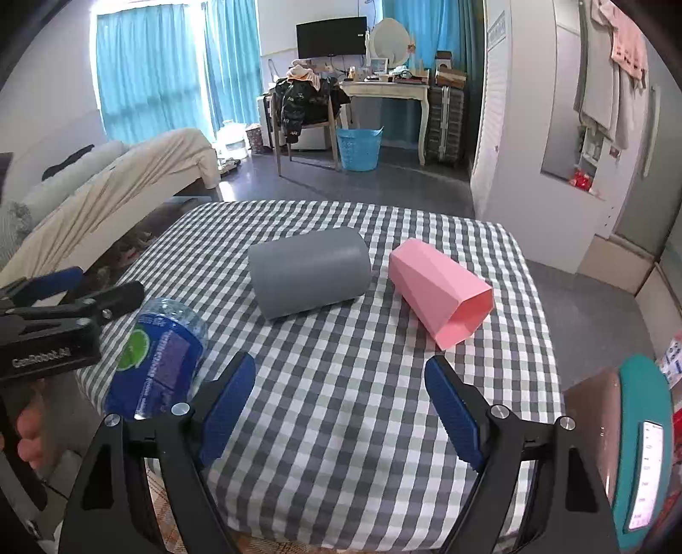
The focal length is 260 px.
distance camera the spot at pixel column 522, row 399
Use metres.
0.171 metres
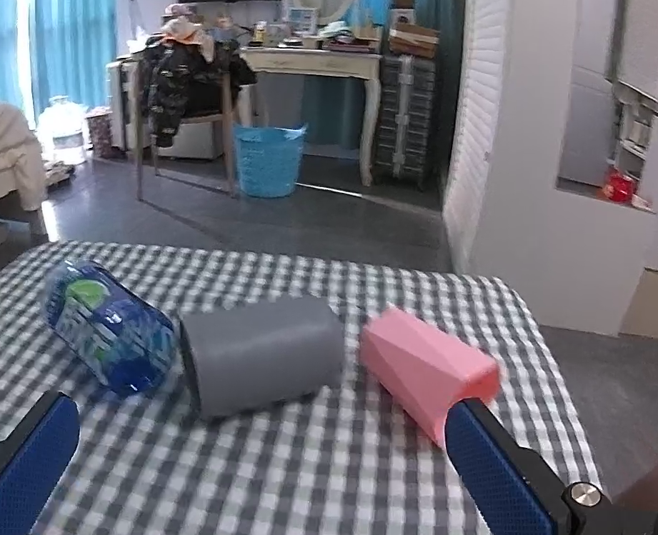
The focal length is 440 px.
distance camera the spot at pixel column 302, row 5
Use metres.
2.302 metres
